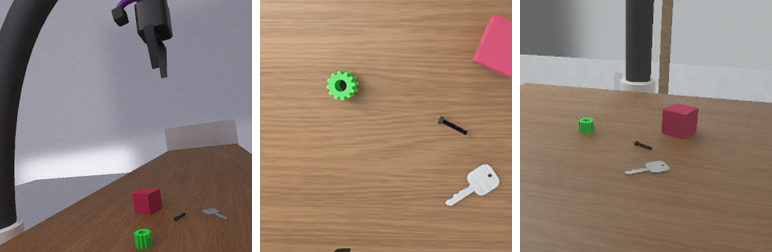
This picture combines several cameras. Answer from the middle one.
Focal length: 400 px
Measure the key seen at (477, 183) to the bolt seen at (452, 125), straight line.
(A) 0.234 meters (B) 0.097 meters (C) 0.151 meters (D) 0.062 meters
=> (D) 0.062 meters
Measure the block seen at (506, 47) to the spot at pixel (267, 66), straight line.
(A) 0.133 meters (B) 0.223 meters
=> (B) 0.223 meters
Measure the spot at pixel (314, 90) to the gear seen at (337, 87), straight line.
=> 0.026 meters
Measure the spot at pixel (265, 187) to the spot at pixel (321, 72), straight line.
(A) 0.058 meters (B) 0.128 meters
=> (B) 0.128 meters
